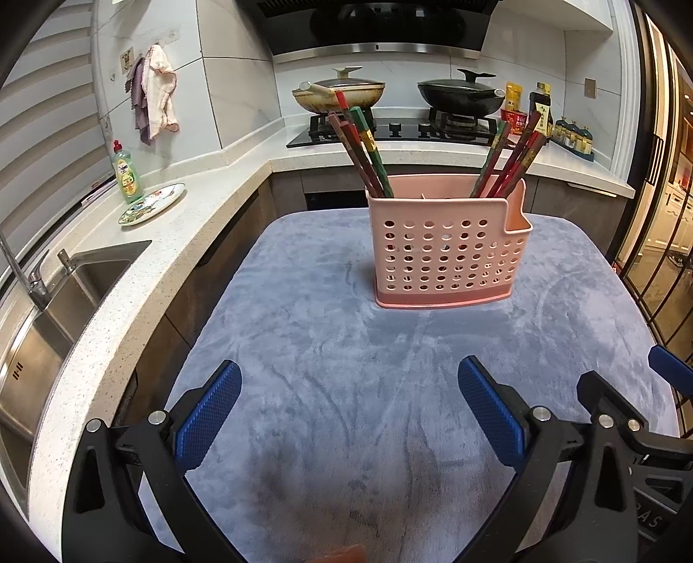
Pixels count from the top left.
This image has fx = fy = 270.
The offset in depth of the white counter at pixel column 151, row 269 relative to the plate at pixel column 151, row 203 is -0.21 meters.
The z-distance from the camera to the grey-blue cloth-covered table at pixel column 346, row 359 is 0.28 meters.
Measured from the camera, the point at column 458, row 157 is 0.61 meters away.
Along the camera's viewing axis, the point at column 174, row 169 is 0.67 meters out.
